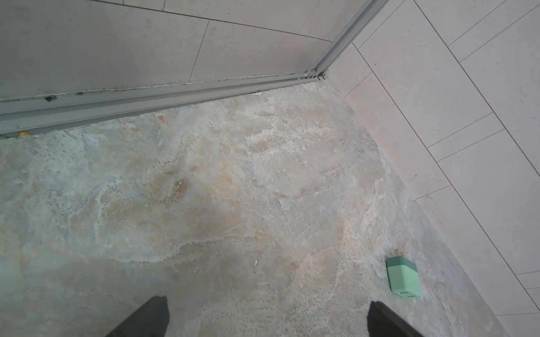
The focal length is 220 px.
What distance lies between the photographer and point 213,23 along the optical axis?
269 mm

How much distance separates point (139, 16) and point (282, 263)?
259 millimetres

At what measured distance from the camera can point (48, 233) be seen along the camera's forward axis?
5.17 inches

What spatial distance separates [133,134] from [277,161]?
0.158 m

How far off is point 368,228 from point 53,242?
34.7 cm

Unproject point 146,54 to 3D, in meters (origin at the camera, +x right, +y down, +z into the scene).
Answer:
(-0.136, -0.117, 0.246)

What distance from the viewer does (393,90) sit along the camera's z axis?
0.534 m

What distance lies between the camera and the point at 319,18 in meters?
0.408

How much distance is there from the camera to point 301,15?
368 mm

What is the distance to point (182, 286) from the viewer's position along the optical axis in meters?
0.157

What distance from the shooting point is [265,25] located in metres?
0.331

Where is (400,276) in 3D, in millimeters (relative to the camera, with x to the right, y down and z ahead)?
(181, 140, 293)

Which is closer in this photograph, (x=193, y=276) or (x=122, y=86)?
(x=193, y=276)

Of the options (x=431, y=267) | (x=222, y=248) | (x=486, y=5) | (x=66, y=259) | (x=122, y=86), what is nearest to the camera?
(x=66, y=259)

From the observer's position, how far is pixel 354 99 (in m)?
0.576

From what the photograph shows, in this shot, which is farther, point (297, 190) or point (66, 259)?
point (297, 190)

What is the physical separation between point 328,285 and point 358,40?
1.727 ft

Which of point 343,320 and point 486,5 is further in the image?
point 486,5

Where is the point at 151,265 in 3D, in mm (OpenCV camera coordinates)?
(-85, 65, 153)

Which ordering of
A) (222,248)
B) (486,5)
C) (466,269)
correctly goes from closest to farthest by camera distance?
(222,248)
(486,5)
(466,269)

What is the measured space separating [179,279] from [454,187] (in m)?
0.616

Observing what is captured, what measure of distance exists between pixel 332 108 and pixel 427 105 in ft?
0.789

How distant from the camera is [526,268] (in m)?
0.467
